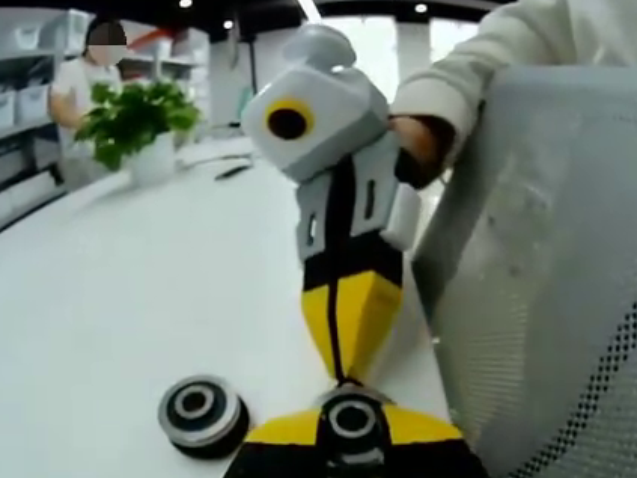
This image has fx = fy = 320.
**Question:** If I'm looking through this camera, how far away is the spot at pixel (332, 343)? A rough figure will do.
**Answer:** 14 cm or so.

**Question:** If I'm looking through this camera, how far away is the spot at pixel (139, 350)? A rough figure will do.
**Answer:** 19 cm or so.

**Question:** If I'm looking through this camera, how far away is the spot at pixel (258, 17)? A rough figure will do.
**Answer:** 403 cm or so.

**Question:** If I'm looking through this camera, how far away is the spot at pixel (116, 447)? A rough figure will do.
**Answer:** 12 cm or so.

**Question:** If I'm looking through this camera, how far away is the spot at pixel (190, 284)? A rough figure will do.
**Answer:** 27 cm or so.

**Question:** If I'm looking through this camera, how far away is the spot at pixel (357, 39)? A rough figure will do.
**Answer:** 412 cm or so.

